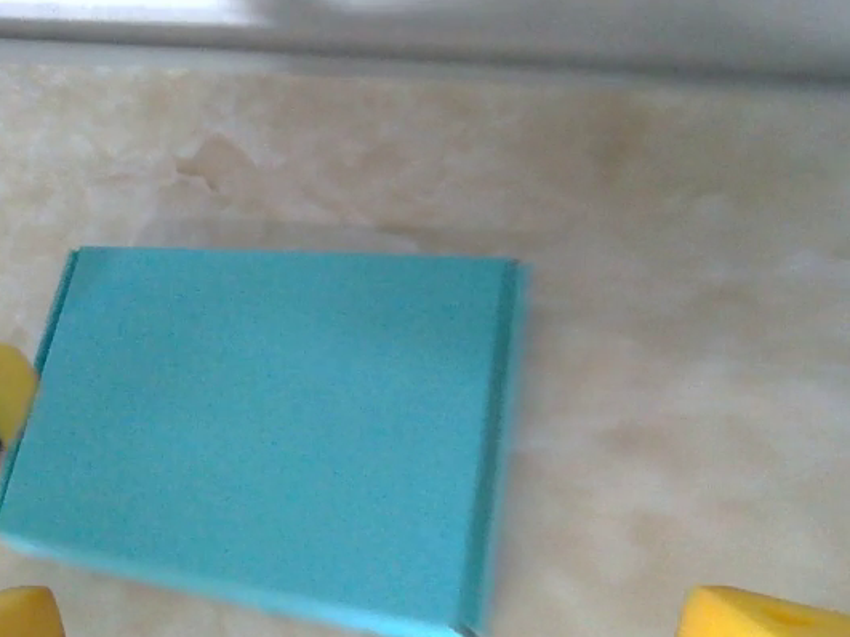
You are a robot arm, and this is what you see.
how far till the fingertips are even with the whole box at 271,439
In cm, please. A rough figure will do. Tell me briefly.
Answer:
Close to 13 cm.
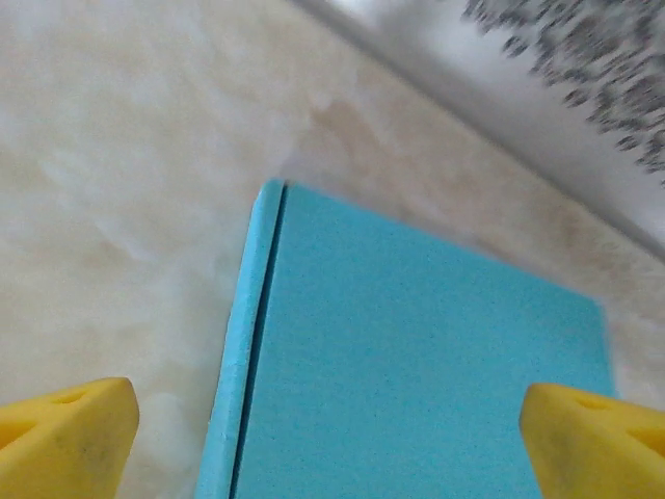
how far till the fingertips are even with the box lid at 416,364
In cm, please. A rough figure will do. Tell me briefly.
Answer:
Close to 5 cm.
